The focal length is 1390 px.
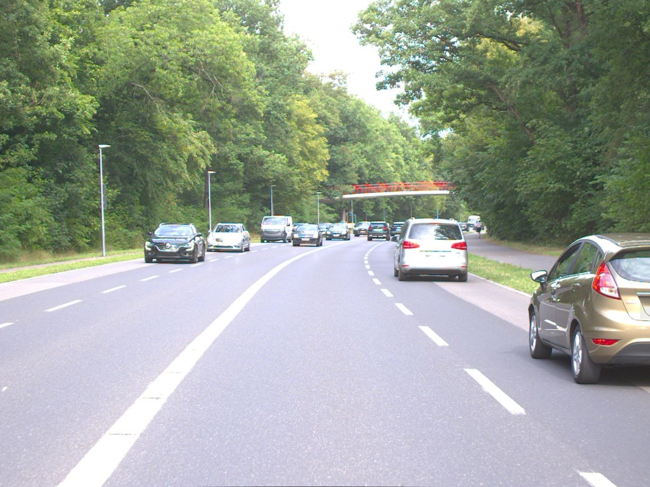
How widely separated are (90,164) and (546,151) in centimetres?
2194

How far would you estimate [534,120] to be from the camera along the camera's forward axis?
71.8 m

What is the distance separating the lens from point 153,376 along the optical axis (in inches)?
530

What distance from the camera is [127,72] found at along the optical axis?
72.9m

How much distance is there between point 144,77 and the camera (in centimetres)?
7294

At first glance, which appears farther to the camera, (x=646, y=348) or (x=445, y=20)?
(x=445, y=20)

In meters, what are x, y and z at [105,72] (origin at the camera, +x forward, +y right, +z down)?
(72.38, -11.45, -8.84)

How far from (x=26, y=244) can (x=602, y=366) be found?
145 feet

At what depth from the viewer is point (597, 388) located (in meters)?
13.1

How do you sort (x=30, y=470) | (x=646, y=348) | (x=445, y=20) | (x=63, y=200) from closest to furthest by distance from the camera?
(x=30, y=470)
(x=646, y=348)
(x=63, y=200)
(x=445, y=20)

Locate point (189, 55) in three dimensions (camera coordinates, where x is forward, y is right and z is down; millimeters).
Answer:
(72389, -7066, -9732)

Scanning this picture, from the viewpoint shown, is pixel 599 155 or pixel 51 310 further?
pixel 599 155

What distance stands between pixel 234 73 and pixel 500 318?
52456 mm

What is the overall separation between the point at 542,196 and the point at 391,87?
33.4ft

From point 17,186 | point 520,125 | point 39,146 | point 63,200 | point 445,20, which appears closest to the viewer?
point 17,186

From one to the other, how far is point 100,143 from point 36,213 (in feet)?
57.0

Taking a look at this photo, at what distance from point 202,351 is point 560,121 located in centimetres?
6270

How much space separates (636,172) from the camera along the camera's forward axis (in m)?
55.0

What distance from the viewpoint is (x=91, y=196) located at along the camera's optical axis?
68122 millimetres

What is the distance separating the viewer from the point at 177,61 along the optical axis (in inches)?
2901

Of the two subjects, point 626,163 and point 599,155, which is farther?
point 599,155

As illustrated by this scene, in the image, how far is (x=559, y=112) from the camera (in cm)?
7643

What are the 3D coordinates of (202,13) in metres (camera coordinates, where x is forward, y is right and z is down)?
(71.82, -6.35, -11.82)
